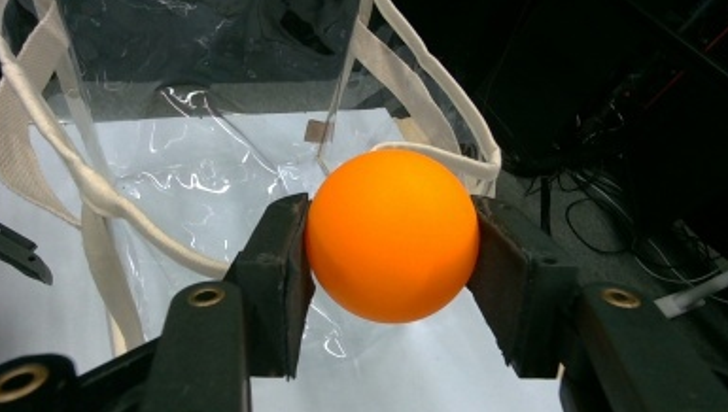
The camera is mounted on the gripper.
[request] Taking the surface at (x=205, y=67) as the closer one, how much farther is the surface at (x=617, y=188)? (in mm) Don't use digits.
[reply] one thousand three hundred ninety-four millimetres
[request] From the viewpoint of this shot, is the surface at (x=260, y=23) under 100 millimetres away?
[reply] no
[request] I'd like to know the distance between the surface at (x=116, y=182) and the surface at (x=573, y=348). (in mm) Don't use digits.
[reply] three hundred ninety-eight millimetres
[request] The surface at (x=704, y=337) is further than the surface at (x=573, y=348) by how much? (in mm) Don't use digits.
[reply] one thousand two hundred seventy-nine millimetres
